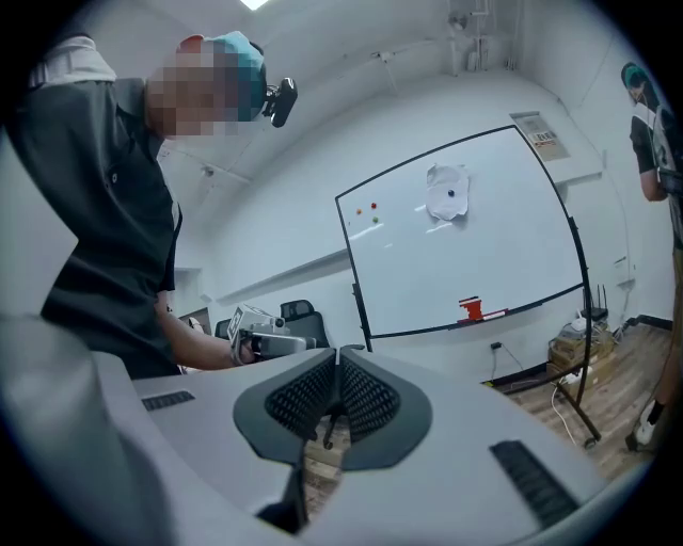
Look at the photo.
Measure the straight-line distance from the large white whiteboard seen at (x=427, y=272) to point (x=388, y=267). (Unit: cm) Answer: 19.2 centimeters
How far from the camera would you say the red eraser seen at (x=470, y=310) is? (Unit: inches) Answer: 24.4 inches
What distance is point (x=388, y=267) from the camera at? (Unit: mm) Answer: 811 millimeters
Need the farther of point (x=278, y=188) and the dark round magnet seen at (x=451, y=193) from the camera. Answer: point (x=278, y=188)
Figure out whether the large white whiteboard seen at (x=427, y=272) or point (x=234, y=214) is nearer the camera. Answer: the large white whiteboard seen at (x=427, y=272)
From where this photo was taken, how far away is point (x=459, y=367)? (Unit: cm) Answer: 100.5 centimeters
